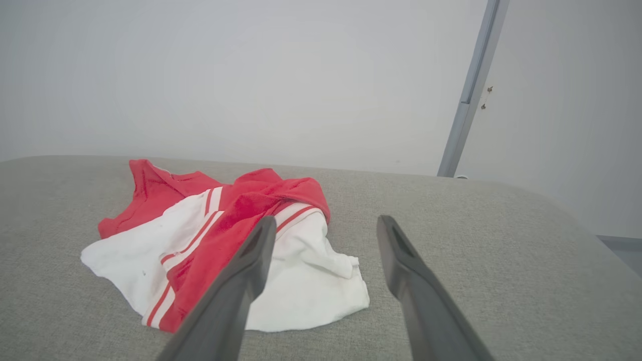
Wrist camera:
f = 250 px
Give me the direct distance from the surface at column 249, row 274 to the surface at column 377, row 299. 17.0 cm
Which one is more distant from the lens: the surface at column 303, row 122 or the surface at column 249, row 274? The surface at column 303, row 122
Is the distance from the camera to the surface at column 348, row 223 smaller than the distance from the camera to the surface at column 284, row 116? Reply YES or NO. YES
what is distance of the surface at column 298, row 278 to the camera 22.6 cm
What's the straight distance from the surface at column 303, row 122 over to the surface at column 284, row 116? 4.5 cm
